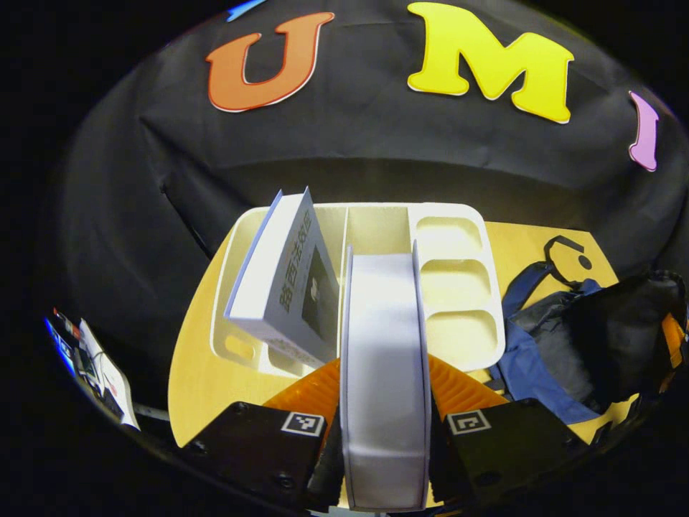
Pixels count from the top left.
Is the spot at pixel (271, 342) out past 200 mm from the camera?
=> No
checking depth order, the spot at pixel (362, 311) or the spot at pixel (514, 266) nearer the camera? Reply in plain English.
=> the spot at pixel (362, 311)
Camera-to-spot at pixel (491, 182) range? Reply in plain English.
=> The camera is 400 mm from the spot at pixel (491, 182).
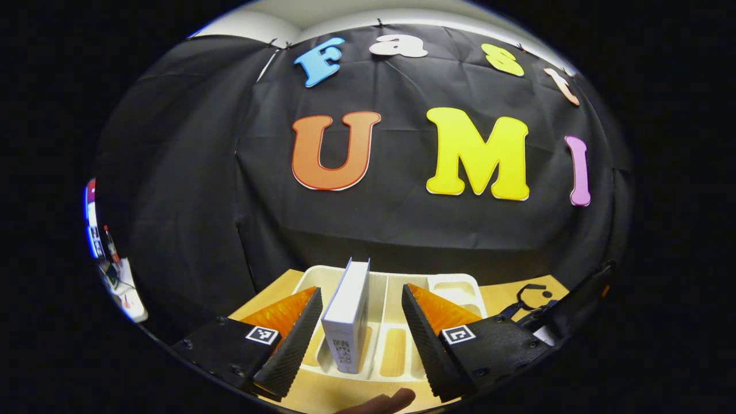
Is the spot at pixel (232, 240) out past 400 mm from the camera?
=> Yes
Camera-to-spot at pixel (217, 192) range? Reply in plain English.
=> The camera is 526 mm from the spot at pixel (217, 192).
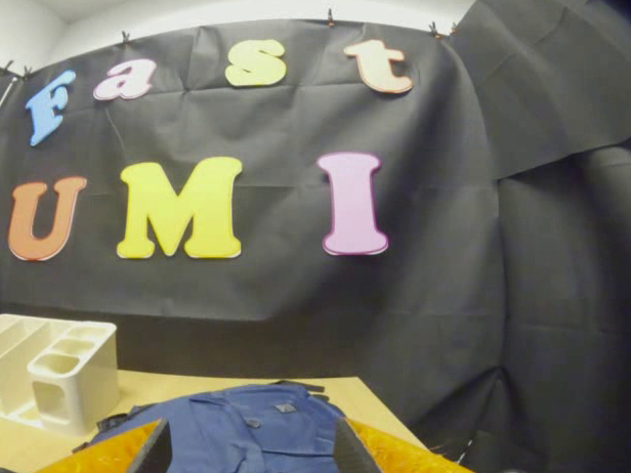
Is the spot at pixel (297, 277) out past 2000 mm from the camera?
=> No
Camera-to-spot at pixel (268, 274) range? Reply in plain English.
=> The camera is 809 mm from the spot at pixel (268, 274).
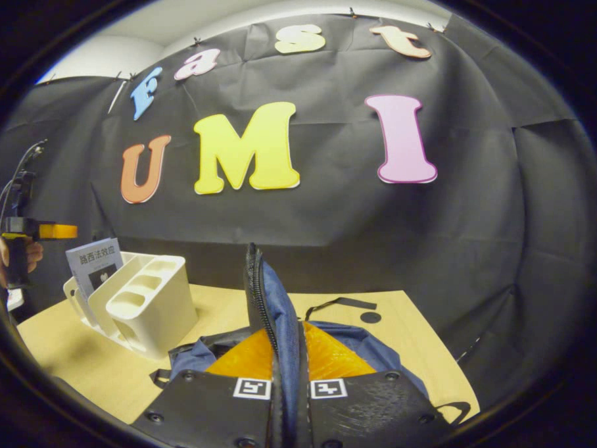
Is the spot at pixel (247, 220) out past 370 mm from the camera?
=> Yes
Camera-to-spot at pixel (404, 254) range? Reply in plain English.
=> The camera is 560 mm from the spot at pixel (404, 254).
